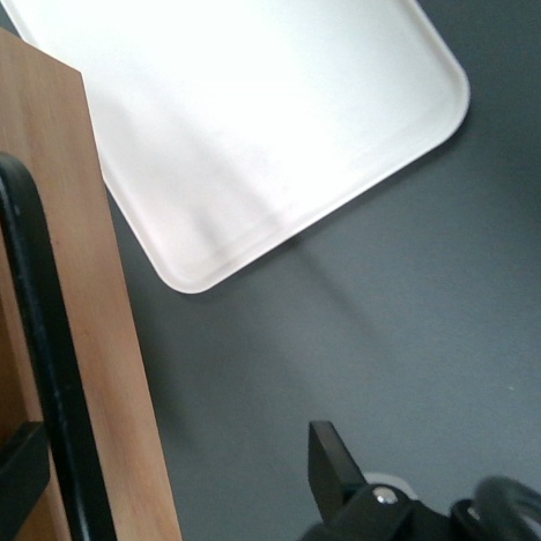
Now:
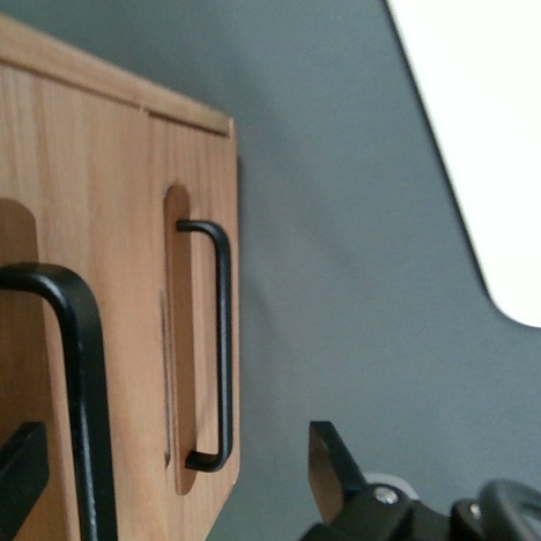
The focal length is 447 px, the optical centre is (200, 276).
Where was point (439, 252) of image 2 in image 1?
[127, 250]
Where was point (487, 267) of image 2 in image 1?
[158, 254]
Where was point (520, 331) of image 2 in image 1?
[196, 300]
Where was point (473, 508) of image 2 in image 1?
on the gripper
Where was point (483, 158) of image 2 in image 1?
[132, 170]
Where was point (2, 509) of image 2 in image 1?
on the gripper
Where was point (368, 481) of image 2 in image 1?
on the gripper
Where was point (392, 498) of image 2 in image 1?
on the gripper
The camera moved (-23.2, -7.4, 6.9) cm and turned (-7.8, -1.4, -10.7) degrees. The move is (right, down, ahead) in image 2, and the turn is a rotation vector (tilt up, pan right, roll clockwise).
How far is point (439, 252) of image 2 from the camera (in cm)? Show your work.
Same point in image 1: (127, 250)
Lens distortion: small
With the camera's turn undone = (127, 250) rotated by (7.8, 1.4, 10.7) degrees = (149, 176)
Shift in x = 149 − 439 = -290 px
Pixels from centre = 149 − 200 = -51 px
Depth = (focal length × move right − pixels from centre × move ahead) / shift = (447 × (-23.2) − (-51) × 6.9) / (-290) = (-10370.4 − (-351.9)) / (-290) = -10018.5 / (-290) = 34.5 cm
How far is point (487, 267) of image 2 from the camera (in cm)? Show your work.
Same point in image 1: (158, 254)
Lens distortion: small
With the camera's turn undone = (158, 254) rotated by (7.8, 1.4, 10.7) degrees = (179, 186)
Shift in x = 179 − 487 = -308 px
Pixels from centre = 179 − 200 = -21 px
Depth = (focal length × move right − pixels from centre × move ahead) / shift = (447 × (-23.2) − (-21) × 6.9) / (-308) = (-10370.4 − (-144.9)) / (-308) = -10225.5 / (-308) = 33.2 cm
